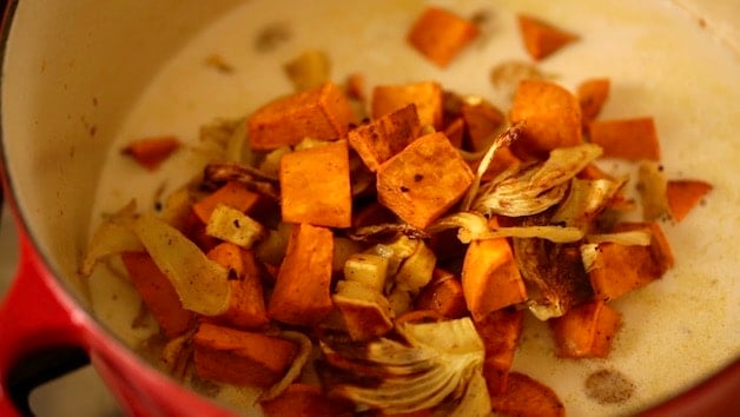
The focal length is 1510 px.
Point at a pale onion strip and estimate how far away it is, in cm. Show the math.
Pixel: (293, 366)
Endpoints: (272, 398), (305, 336)
Span in pixels = sqrt((305 - 272)^2 + (398 - 336)^2) = 70 px
Real span ≈ 2.1 cm
Distance = focal length * real span / span in pixels = 1510 * 2.1 / 70 = 45.3 cm
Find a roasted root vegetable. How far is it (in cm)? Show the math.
Pixel: (441, 34)
Endpoints: (408, 35), (477, 34)
Span in pixels = sqrt((477 - 408)^2 + (35 - 34)^2) = 69 px
Real span ≈ 2.4 cm
Distance = focal length * real span / span in pixels = 1510 * 2.4 / 69 = 52.5 cm
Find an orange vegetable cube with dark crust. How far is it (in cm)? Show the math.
Pixel: (301, 118)
Endpoints: (249, 132), (349, 105)
Span in pixels = sqrt((349 - 249)^2 + (132 - 105)^2) = 104 px
Real span ≈ 3.3 cm
Distance = focal length * real span / span in pixels = 1510 * 3.3 / 104 = 47.9 cm
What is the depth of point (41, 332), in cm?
40.0
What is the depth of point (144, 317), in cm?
46.6
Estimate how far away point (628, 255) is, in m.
0.457
